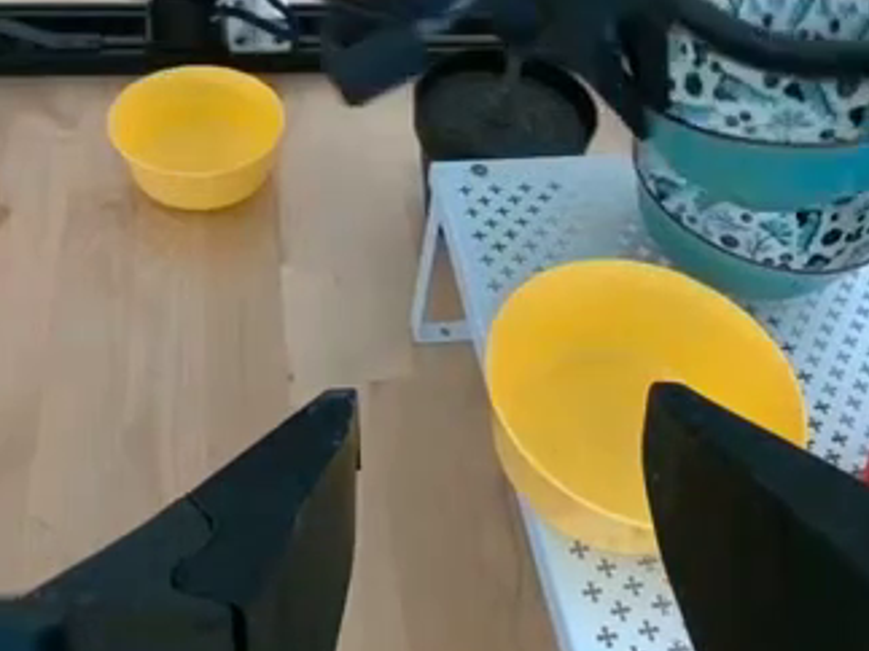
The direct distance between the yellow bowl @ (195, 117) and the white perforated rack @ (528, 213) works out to twelve inches.
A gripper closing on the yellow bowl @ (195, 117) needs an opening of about four inches.
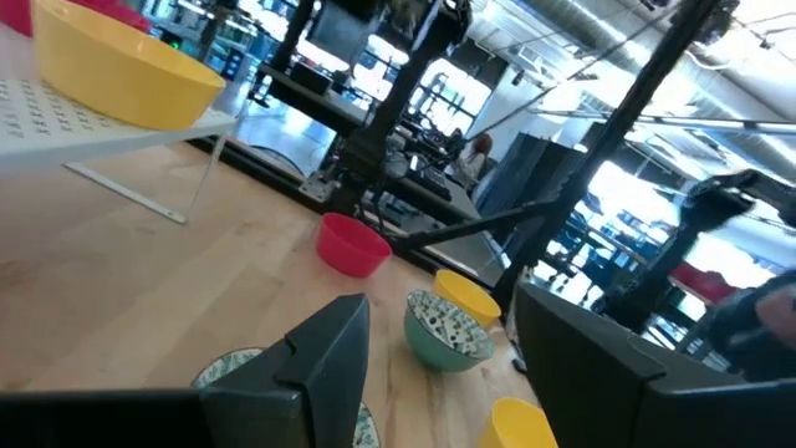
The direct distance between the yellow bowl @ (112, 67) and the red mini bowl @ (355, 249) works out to fourteen inches.
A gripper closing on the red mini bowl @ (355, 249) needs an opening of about four inches.
